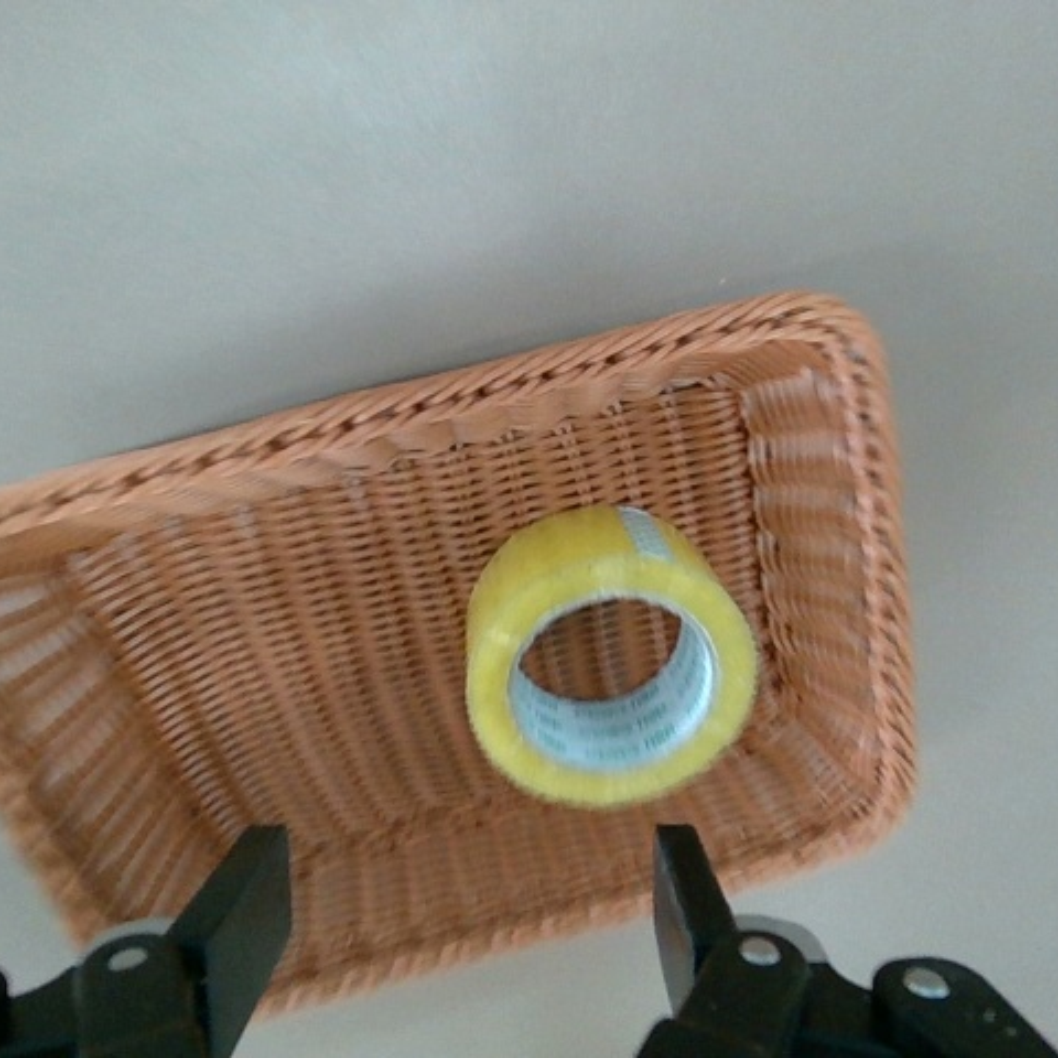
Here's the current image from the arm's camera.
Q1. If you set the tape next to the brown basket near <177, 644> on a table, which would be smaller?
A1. tape

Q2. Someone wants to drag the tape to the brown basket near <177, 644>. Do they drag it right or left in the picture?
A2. left

